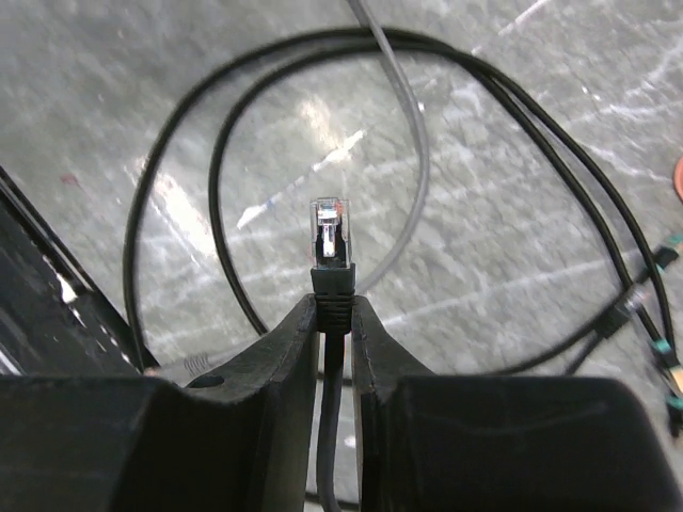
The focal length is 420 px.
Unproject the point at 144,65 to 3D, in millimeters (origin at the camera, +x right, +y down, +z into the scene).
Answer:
(-139, -128, 281)

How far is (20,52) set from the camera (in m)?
0.277

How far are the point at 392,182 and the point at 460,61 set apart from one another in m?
0.097

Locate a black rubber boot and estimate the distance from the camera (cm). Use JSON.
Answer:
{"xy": [333, 298], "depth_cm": 13.2}

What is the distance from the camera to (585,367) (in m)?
0.312

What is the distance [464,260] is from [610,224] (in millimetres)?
114

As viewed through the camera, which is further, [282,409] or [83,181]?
[83,181]

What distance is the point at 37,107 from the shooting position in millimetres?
279

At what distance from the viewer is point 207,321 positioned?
293mm

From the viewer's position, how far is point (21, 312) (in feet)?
0.929

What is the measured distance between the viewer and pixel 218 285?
0.292m

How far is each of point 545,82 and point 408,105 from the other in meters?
0.102

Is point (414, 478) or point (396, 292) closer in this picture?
point (414, 478)

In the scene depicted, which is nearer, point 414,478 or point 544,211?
point 414,478

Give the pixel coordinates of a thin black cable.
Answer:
(568, 179)

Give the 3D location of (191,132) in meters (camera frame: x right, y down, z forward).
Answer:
(-0.108, -0.083, 0.286)

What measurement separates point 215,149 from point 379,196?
11.7 centimetres

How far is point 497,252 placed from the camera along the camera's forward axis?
11.93 inches

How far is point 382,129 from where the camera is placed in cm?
29.3
